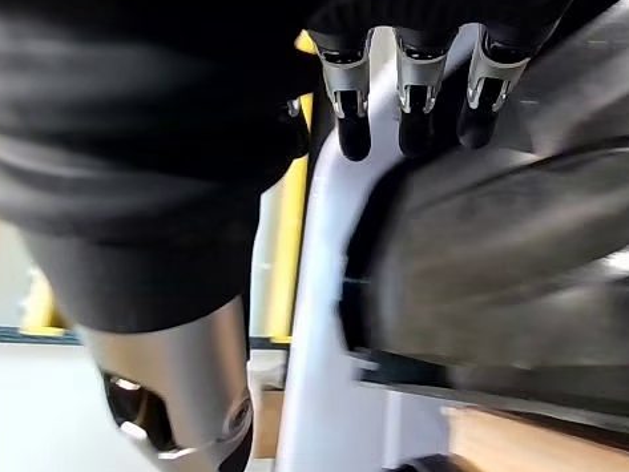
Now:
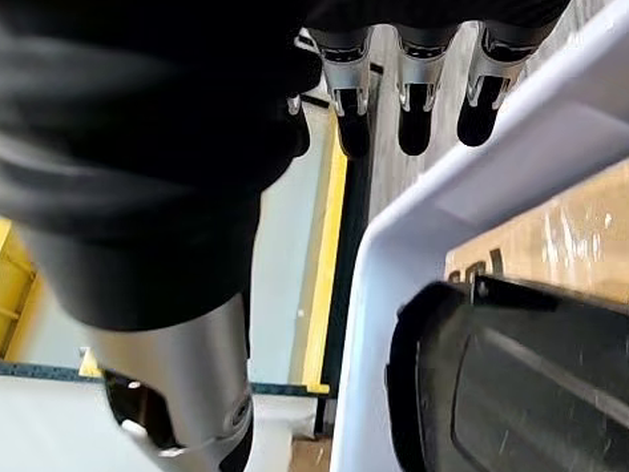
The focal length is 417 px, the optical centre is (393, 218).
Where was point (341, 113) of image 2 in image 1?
on the gripper
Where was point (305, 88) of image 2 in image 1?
on the gripper
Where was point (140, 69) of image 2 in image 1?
on the gripper
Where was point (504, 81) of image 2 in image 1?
on the gripper
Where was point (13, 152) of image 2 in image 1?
on the gripper
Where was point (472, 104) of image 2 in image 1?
on the gripper
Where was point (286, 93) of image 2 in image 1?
on the gripper
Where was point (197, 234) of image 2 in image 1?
on the gripper
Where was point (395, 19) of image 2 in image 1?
on the gripper
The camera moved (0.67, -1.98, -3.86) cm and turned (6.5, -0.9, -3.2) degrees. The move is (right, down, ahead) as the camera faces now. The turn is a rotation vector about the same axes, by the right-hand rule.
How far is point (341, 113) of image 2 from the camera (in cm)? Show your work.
Match in image 1: it moves with the camera, so can't triangulate
Depth by eye ≈ 16.4 cm
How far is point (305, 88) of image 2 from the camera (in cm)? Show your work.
Match in image 1: it moves with the camera, so can't triangulate
Depth by eye ≈ 6.4 cm
